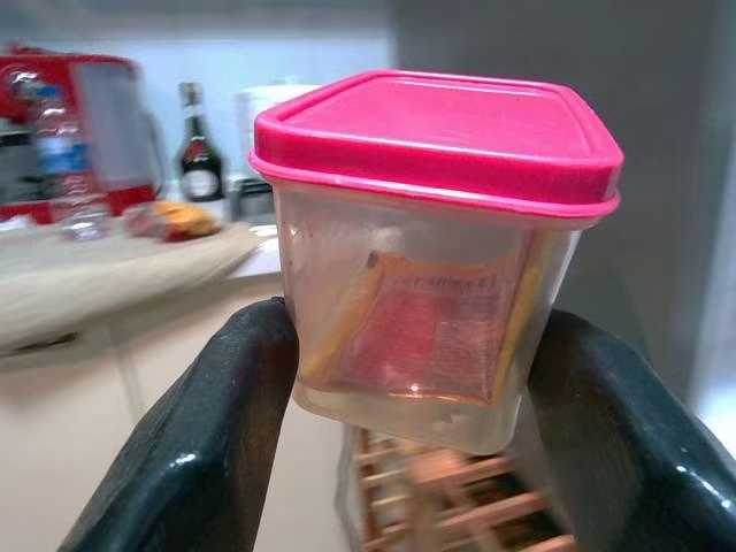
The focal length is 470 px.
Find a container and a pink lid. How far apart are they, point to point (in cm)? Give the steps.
Container: pixel (438, 196), depth ~ 7.0 cm
Pink lid: pixel (514, 146), depth ~ 7.1 cm
Gap in the image plane ~ 1.4 cm
Depth gap = 7.1 - 7.0 = 0.1 cm
Straight-line distance = sqrt(gap in the image plane**2 + depth gap**2) = sqrt(1.4**2 + 0.1**2) = 1.4 cm
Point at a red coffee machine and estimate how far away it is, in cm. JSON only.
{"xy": [98, 85], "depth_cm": 82.5}
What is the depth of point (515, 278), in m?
0.079
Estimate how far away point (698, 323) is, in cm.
23.1
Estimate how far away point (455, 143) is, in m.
0.071
